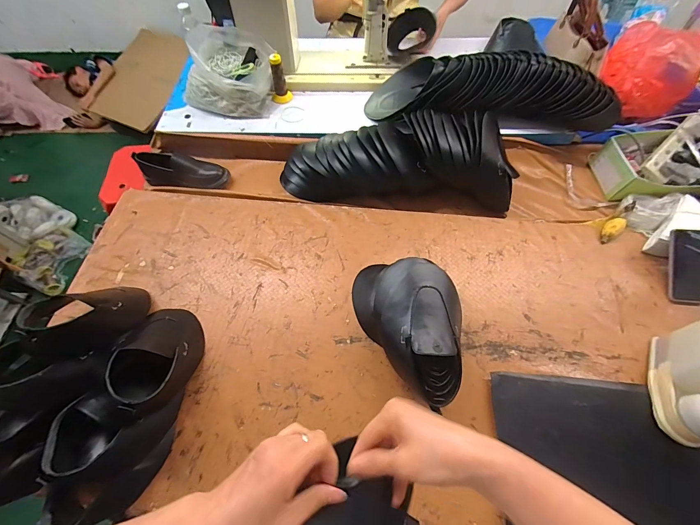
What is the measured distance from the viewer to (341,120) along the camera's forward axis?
37.19 inches

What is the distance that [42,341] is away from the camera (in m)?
0.50

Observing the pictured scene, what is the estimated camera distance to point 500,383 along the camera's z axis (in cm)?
61.1

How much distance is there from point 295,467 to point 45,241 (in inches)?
72.57

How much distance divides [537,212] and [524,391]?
51.3 cm

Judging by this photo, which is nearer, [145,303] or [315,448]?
[315,448]

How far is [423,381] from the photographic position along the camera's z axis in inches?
22.05

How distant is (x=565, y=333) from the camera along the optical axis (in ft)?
2.24

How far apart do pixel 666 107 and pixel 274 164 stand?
47.94 inches

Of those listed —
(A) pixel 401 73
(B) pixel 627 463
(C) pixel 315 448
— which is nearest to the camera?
(C) pixel 315 448

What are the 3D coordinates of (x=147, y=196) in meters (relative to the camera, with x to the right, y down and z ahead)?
(-0.552, -0.178, 0.872)

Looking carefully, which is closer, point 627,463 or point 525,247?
point 627,463

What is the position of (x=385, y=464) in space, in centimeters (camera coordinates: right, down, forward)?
(3.2, 18.5, 29.4)

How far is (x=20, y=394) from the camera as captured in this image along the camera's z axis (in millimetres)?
496

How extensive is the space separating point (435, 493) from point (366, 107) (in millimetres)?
954

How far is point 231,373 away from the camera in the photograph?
65.5 cm

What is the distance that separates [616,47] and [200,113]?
127.8 cm

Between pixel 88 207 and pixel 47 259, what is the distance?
338mm

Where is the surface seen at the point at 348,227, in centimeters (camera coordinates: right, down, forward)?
(-0.5, -8.9, 82.0)

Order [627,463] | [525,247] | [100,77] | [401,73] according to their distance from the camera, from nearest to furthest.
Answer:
[627,463] → [525,247] → [401,73] → [100,77]

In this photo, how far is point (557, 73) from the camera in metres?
0.80

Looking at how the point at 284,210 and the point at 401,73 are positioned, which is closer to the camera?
the point at 284,210

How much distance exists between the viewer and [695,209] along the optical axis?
774mm
